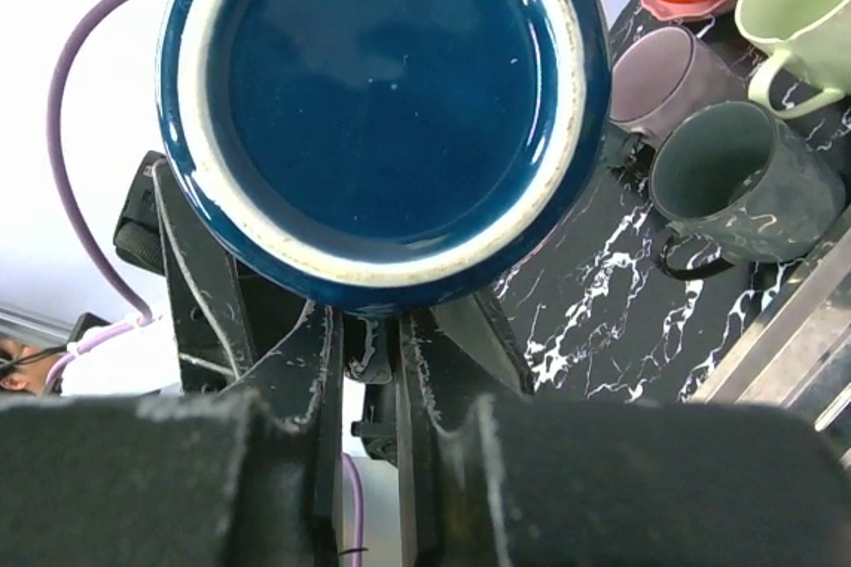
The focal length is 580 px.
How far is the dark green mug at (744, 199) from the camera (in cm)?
40.1
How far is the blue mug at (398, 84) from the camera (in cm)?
9.3
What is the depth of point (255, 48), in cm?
9.9
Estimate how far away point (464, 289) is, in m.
0.10
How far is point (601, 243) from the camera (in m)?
0.56
